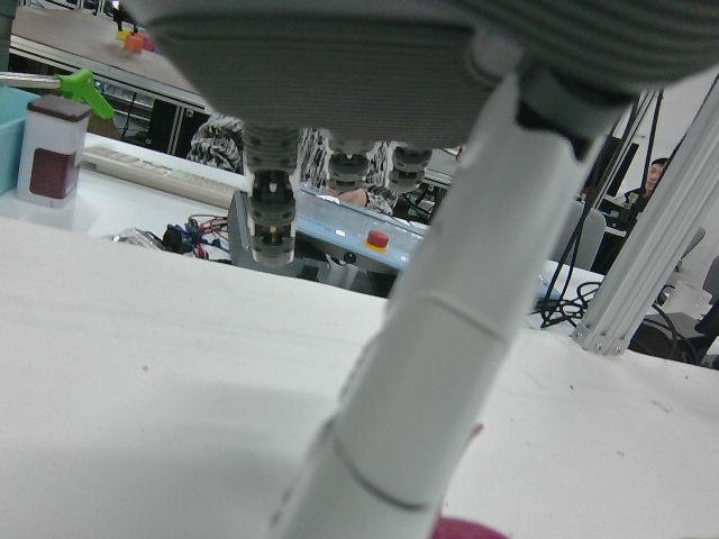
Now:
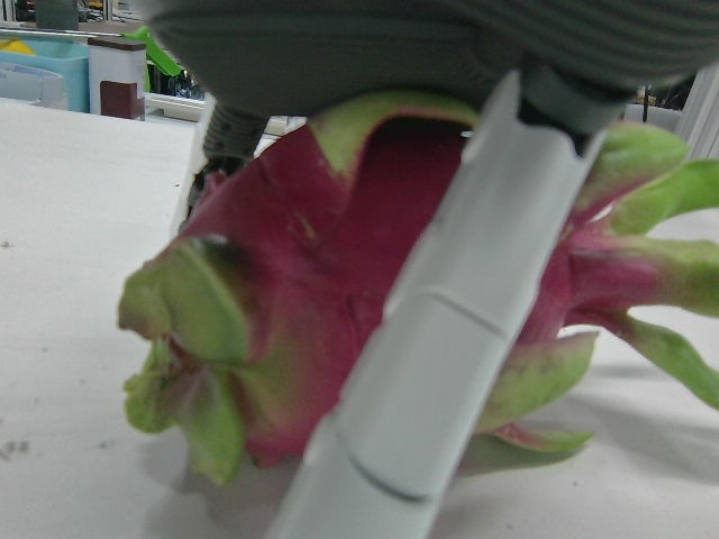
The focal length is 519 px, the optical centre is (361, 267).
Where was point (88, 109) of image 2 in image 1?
[16, 178]
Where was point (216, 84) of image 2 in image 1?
on the gripper
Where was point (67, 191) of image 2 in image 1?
[23, 385]
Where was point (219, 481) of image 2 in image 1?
out of view
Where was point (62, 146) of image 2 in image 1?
[7, 290]
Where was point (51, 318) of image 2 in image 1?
out of view
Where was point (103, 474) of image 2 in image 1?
out of view
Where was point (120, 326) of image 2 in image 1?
out of view
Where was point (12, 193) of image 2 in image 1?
out of view
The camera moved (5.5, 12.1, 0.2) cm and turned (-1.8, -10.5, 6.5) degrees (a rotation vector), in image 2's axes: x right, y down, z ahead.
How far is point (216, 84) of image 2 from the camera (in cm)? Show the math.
Match in image 1: it moves with the camera, so can't triangulate
Estimated depth ≈ 9.1 cm
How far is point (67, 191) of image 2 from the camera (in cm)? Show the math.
Match in image 1: (23, 385)
Lens distortion: small
Without the rotation = (23, 385) rotated by (1.8, 10.5, -6.5) degrees = (159, 387)
Parallax in y = 387 - 191 = 196 px
Pixels from centre = 387 - 267 = 120 px
Depth = (focal length × move down - pixels from centre × move ahead) / parallax = (519 × 12.1 - 120 × 0.2) / 196 = (6279.9 - 24) / 196 = 6255.9 / 196 = 31.9 cm
